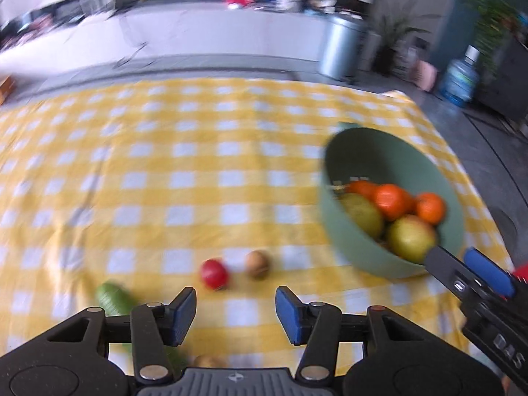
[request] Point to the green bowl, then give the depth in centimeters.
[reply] <352, 246>, 24.9 centimeters
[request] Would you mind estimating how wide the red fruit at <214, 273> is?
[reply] Width-wise, the red fruit at <214, 273> comes in at 2.7 centimeters.
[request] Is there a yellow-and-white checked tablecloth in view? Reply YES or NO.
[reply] YES
